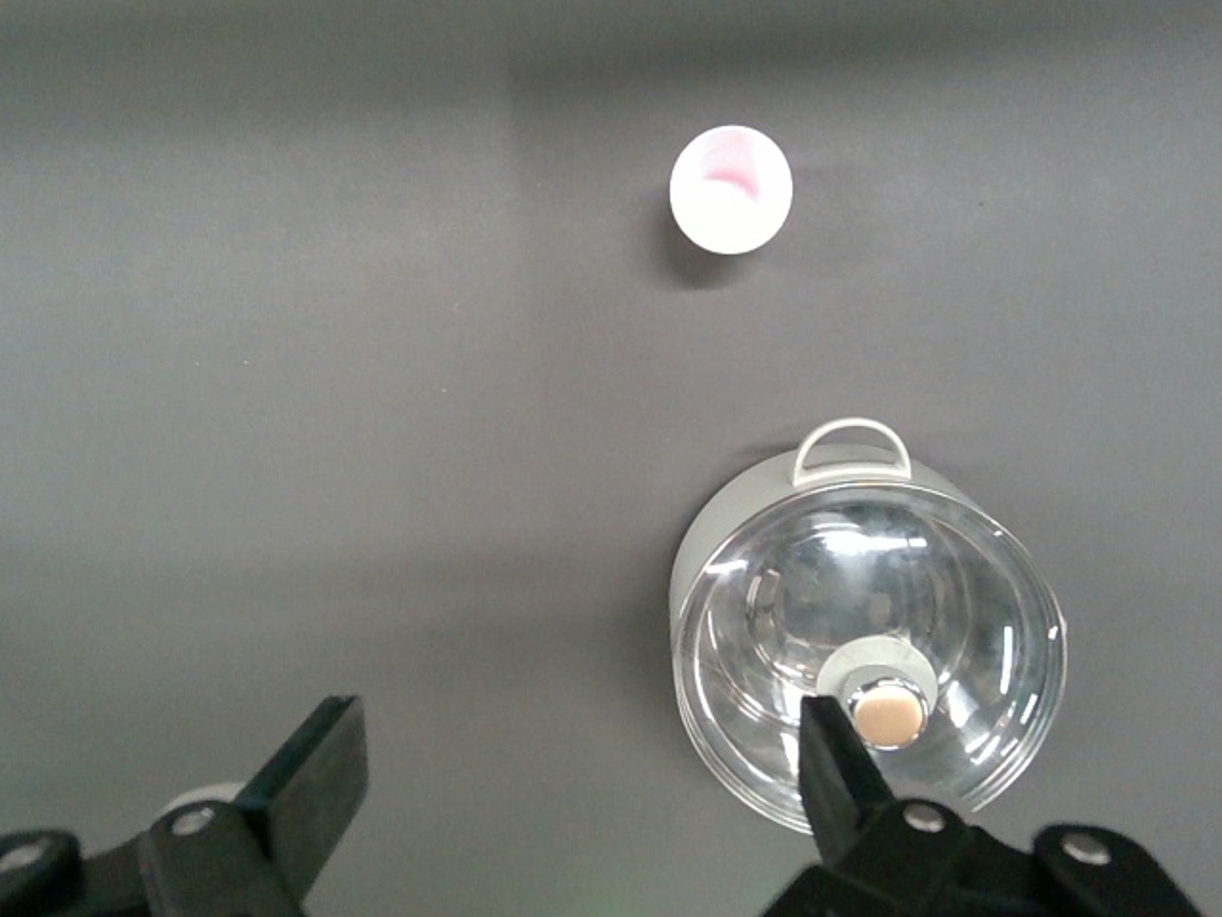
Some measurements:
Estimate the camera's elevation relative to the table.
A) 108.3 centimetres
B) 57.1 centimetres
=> B
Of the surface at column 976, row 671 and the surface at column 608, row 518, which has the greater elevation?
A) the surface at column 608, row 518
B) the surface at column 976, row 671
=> B
